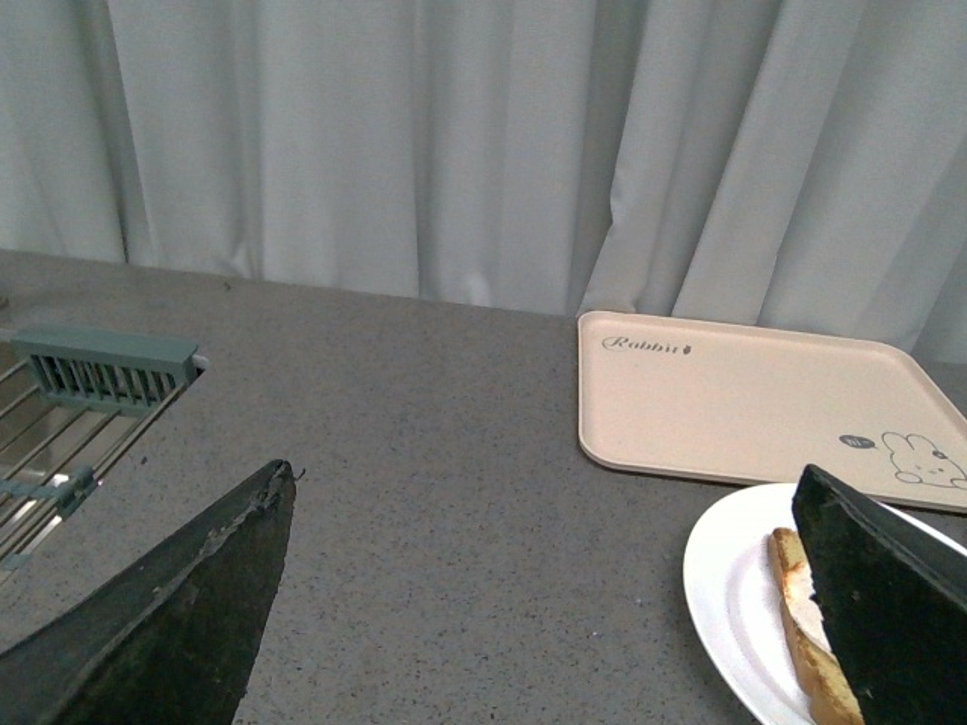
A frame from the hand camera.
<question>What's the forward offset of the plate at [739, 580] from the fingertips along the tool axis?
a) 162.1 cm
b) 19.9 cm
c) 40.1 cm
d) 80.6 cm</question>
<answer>b</answer>
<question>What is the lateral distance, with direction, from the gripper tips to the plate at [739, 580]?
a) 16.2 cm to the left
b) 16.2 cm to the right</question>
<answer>b</answer>
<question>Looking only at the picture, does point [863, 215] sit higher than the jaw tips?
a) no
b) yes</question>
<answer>b</answer>
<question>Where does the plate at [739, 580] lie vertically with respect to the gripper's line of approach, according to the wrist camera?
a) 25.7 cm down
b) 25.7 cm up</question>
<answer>a</answer>
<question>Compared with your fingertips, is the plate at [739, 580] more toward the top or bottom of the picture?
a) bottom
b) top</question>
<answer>a</answer>
